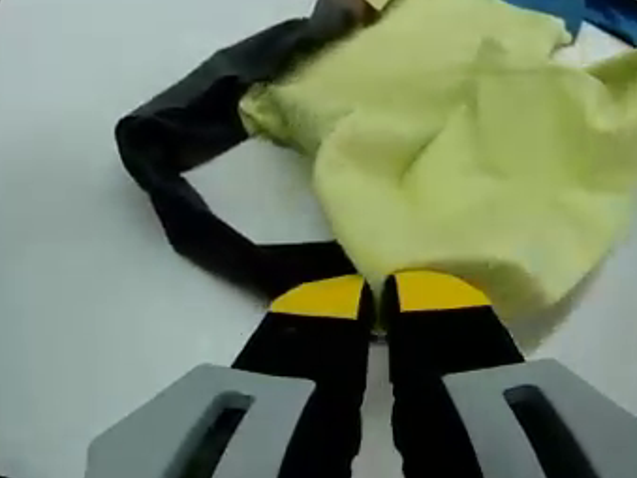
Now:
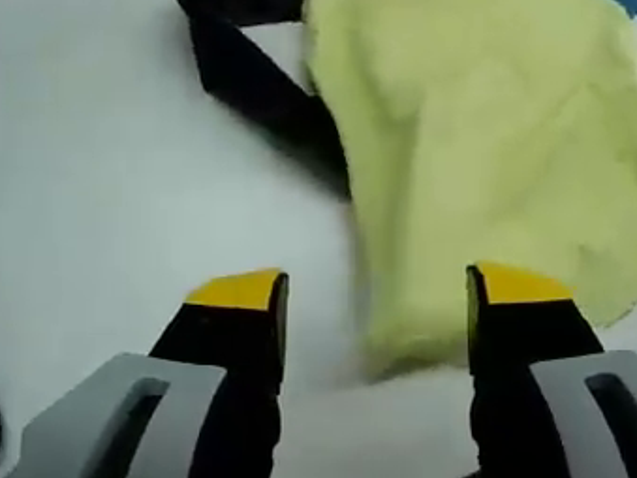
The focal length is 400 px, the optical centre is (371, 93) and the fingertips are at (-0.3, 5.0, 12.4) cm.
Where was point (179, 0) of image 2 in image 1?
[129, 171]
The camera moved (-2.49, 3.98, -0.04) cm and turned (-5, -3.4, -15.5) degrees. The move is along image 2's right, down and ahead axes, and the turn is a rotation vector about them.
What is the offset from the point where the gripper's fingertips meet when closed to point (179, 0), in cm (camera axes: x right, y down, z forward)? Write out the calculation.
In image 1: (129, 171)
Lens distortion: too large to triangulate
Depth ≈ 21.8 cm
Right of the camera ≈ -11.7 cm
Down from the camera ≈ -5.6 cm
Offset = (right, down, depth) - fingertips = (-11.7, -5.6, 21.8) - (-0.3, 5.0, 12.4) = (-11.4, -10.6, 9.4) cm
Between the fingers? no
